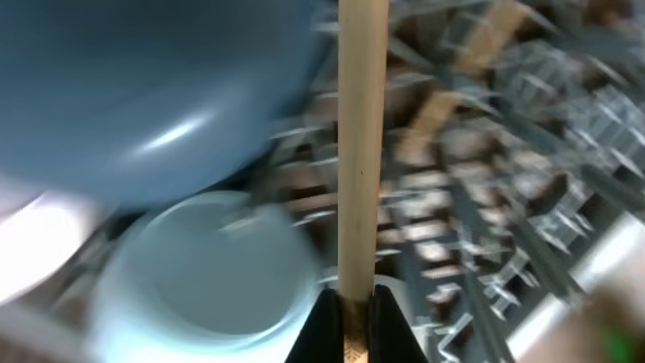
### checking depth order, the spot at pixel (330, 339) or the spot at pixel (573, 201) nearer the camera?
It's the spot at pixel (330, 339).

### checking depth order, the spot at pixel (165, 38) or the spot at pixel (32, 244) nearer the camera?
It's the spot at pixel (165, 38).

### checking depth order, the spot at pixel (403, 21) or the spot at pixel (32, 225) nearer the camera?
It's the spot at pixel (32, 225).

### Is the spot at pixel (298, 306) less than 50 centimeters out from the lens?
yes

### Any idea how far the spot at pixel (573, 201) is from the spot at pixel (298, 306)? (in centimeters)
Just about 18.9 centimeters.

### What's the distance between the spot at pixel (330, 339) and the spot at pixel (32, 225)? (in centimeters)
About 18.9 centimeters, straight-line.

